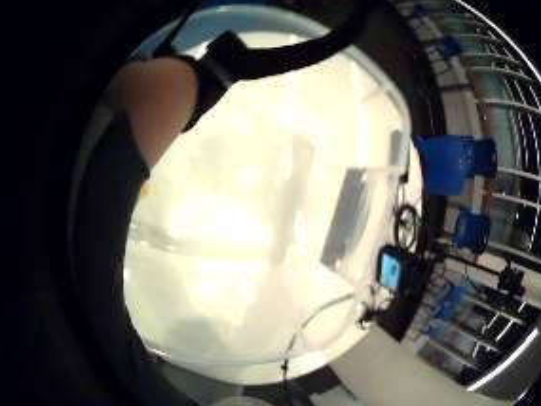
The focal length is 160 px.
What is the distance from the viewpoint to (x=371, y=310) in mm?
366

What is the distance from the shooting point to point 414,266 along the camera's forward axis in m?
0.247

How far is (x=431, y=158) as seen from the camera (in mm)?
587

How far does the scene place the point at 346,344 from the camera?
390 millimetres

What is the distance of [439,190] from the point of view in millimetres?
586

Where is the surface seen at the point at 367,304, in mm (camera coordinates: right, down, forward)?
(301, 345, 371)

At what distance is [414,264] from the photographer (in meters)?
0.250

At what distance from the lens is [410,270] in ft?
0.821

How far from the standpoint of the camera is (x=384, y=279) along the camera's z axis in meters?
0.325

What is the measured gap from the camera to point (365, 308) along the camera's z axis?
369mm
